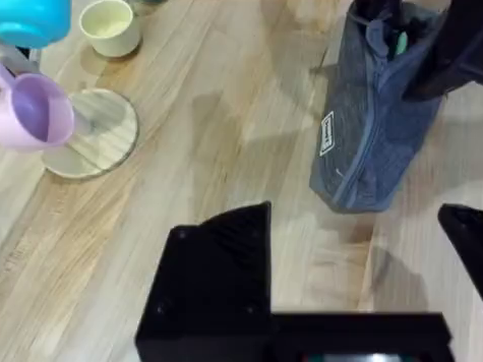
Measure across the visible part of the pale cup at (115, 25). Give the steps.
Physical size ≈ 5.6 cm
Endpoints: (87, 40), (136, 15)
Apparent size = √((136 − 87)² + (40 − 15)²) = 55 px
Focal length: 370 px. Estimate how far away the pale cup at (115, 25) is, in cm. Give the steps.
Distance = focal length × physical size ÷ apparent size = 370 × 5.6 ÷ 55 = 37.7 cm
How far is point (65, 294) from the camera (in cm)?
31.7
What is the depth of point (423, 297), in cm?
31.4
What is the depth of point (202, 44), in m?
0.420
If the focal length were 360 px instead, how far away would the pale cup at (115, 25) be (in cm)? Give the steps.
Distance = focal length × physical size ÷ apparent size = 360 × 5.6 ÷ 55 = 36.7 cm
